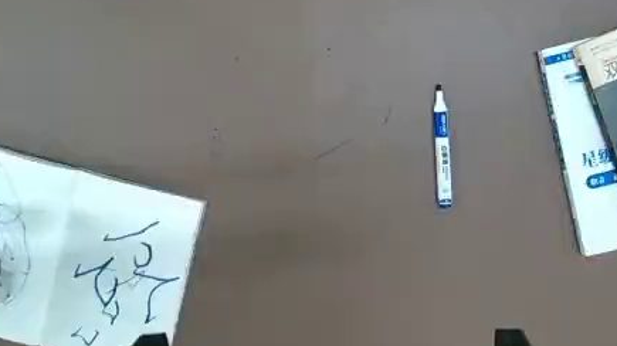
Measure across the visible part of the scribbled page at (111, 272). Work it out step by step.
True span ≈ 14.2 cm
Opposite edges: (60, 260), (184, 291)
Apparent span = √((184 − 60)² + (291 − 260)²) = 128 px
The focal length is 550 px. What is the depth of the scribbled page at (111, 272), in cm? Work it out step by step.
Depth = focal length × true span / apparent span = 550 × 14.2 / 128 = 61.0 cm
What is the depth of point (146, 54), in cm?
60.5
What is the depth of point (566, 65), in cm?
59.6
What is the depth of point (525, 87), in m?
0.611
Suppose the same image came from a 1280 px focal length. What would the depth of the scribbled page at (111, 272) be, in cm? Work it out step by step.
Depth = focal length × true span / apparent span = 1280 × 14.2 / 128 = 142.0 cm
